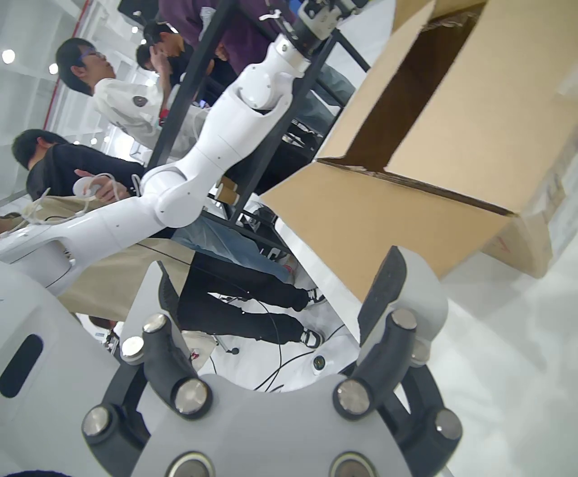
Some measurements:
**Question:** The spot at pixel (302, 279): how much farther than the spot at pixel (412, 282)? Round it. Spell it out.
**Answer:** one hundred twenty-eight centimetres

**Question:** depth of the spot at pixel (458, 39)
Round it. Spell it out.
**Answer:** twenty-five centimetres

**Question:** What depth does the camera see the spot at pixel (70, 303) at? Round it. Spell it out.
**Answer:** fifty-seven centimetres

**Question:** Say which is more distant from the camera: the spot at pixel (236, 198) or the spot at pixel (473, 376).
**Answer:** the spot at pixel (236, 198)

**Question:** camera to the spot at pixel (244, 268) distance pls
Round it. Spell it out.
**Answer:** one hundred two centimetres

